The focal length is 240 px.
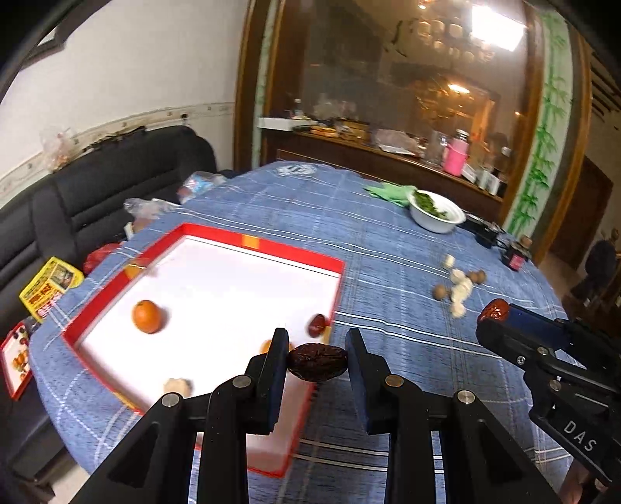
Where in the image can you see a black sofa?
(97, 193)

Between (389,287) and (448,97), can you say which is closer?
(389,287)

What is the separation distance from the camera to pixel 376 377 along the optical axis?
84 mm

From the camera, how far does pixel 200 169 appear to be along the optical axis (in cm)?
111.5

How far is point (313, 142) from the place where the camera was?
0.96 meters

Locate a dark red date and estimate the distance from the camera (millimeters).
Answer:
(316, 365), 111 millimeters

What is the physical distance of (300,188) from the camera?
1.860 feet

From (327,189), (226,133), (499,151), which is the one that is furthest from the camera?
(226,133)

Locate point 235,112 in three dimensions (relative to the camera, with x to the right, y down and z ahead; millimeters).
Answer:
(-461, -984, 1138)

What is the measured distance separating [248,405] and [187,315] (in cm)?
19.9

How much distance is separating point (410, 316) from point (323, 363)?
212 mm

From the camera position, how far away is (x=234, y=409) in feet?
0.21

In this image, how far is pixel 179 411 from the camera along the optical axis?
0.06m

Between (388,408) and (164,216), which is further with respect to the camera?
(164,216)

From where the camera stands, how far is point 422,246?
430mm

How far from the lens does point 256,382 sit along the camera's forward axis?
0.270 ft

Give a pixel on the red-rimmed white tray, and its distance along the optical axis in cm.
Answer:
[248,242], 33.1 cm

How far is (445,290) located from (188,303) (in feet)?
1.13

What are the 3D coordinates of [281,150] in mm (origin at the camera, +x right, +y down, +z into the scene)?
(-155, -645, 1102)

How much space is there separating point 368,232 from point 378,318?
0.678 feet
